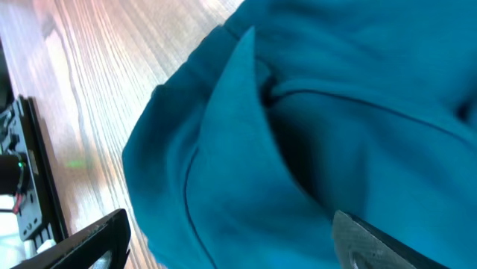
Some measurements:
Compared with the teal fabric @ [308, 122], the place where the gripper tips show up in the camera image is lower.
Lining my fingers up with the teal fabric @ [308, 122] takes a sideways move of 51 mm right.
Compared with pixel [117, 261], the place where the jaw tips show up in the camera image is higher.
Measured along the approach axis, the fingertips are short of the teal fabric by 89 mm.
